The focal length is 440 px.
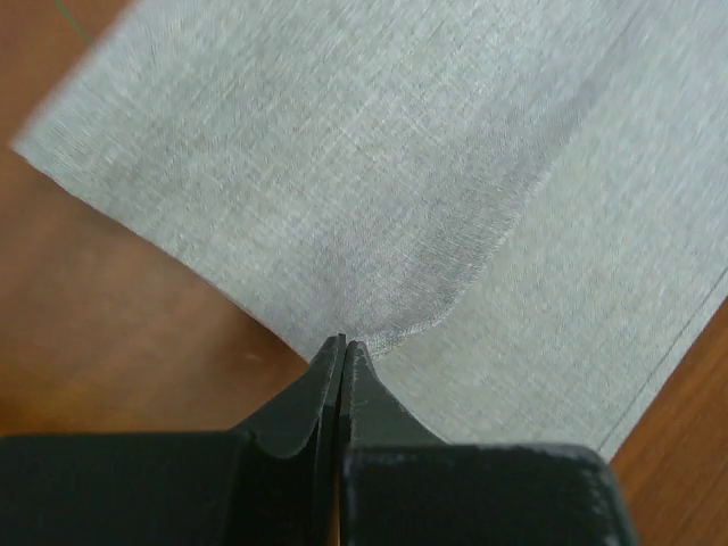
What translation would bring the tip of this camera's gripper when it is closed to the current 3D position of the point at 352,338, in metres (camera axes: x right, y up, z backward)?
(-0.001, -0.004, -0.056)

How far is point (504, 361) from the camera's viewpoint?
224mm

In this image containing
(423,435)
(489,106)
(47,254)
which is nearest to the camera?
(423,435)

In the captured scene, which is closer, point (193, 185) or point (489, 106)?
point (193, 185)

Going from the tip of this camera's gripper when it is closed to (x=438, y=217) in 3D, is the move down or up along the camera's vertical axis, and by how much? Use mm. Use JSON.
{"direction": "up", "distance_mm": 52}

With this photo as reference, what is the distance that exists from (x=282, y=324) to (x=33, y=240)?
0.11 meters

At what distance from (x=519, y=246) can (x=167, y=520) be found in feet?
0.69

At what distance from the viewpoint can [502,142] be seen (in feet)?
0.69

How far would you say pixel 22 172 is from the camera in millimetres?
176

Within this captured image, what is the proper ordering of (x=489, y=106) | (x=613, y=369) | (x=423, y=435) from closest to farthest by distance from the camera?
(x=423, y=435), (x=489, y=106), (x=613, y=369)

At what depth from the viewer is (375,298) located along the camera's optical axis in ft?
0.67

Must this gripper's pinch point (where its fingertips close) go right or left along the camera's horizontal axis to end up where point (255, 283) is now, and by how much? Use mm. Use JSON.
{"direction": "left", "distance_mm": 43}

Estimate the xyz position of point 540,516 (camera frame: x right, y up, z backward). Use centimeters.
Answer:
(1.2, -1.6, -3.0)

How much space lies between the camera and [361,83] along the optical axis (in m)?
0.20

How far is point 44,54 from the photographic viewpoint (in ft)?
0.57

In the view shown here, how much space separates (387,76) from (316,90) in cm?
3.3

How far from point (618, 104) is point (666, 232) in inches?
2.87

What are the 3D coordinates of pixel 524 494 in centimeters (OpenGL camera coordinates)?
(1.1, -1.5, -3.1)

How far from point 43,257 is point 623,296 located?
0.901 ft

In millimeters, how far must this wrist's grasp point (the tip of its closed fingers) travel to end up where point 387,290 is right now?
62

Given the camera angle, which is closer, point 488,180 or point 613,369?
point 488,180

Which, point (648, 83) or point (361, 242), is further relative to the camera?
point (648, 83)

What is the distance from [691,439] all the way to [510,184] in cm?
18.4

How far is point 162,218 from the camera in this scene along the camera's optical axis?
187 millimetres

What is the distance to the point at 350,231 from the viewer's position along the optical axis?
0.666 ft

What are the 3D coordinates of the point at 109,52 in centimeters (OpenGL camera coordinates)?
(-10.6, 9.1, -17.7)

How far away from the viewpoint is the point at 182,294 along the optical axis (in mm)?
192
